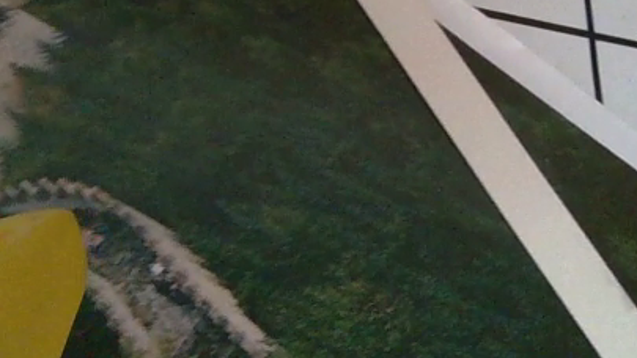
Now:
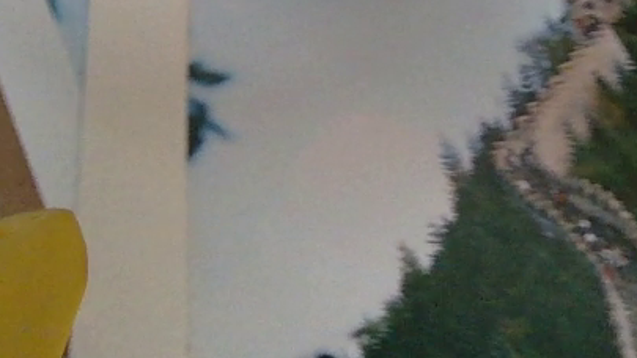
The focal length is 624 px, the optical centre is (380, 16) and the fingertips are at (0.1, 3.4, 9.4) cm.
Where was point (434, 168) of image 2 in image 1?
out of view
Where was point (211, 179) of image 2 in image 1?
out of view
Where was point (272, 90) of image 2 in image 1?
out of view
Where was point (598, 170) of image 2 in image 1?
[40, 163]
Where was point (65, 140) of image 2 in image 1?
out of view
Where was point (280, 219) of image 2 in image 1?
out of view
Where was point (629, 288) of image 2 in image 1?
[113, 261]
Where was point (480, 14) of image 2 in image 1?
out of view
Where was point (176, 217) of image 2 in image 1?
out of view
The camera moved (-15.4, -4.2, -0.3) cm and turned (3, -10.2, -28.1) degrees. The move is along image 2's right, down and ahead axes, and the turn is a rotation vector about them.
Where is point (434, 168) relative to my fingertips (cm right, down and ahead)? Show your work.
Match in image 1: out of view, so can't triangulate
Estimated depth ~ 18.7 cm
Right of the camera = (x - centre x) * depth / focal length = (434 - 380) * 18.7 / 624 = 1.6 cm
Down from the camera = (y - centre y) * depth / focal length = (168 - 16) * 18.7 / 624 = 4.6 cm
Offset = (right, down, depth) - fingertips = (1.6, 4.6, 18.7) - (0.1, 3.4, 9.4) = (1.5, 1.2, 9.3) cm
Between the fingers? no
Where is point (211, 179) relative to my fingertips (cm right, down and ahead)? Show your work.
Match in image 1: out of view, so can't triangulate
Estimated depth ~ 16.4 cm
Right of the camera = (x - centre x) * depth / focal length = (211 - 380) * 16.4 / 624 = -4.4 cm
Down from the camera = (y - centre y) * depth / focal length = (179 - 16) * 16.4 / 624 = 4.3 cm
Offset = (right, down, depth) - fingertips = (-4.4, 4.3, 16.4) - (0.1, 3.4, 9.4) = (-4.5, 0.9, 7.0) cm
Between the fingers? no
